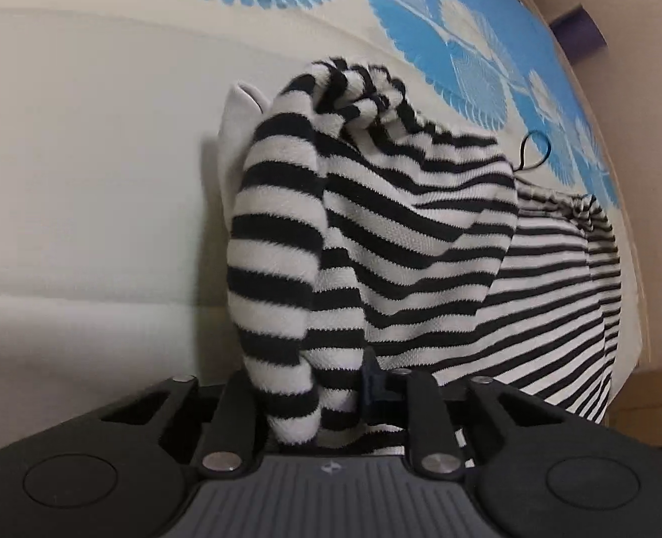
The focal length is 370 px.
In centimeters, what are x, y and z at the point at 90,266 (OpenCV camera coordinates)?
(-9.0, 0.0, 11.8)

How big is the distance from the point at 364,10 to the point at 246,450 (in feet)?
1.14

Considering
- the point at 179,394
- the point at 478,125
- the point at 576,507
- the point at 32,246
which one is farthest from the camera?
the point at 478,125

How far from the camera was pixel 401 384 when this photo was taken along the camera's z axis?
3.99 inches

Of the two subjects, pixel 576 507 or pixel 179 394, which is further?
pixel 179 394

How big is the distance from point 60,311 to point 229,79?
14.0 cm

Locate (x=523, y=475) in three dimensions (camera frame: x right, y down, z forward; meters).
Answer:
(0.034, 0.037, 0.052)

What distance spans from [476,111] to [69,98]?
373mm

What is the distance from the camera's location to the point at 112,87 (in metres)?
0.13

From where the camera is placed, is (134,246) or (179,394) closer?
(179,394)

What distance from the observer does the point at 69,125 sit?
0.12 meters

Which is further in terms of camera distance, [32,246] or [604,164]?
[604,164]

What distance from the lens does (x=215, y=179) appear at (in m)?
0.16

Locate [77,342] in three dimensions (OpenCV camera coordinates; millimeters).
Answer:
(-91, 27, 109)

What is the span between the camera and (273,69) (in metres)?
0.19

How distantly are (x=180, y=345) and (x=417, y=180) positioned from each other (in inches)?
5.49

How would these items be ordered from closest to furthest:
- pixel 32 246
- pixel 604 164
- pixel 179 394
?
1. pixel 179 394
2. pixel 32 246
3. pixel 604 164

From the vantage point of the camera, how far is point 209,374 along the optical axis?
0.14 m

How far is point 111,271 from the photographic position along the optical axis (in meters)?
0.12

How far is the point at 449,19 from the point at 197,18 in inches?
15.40

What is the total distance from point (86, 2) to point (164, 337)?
7.11 inches

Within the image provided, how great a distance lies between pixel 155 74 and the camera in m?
0.15

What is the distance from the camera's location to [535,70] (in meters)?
0.64
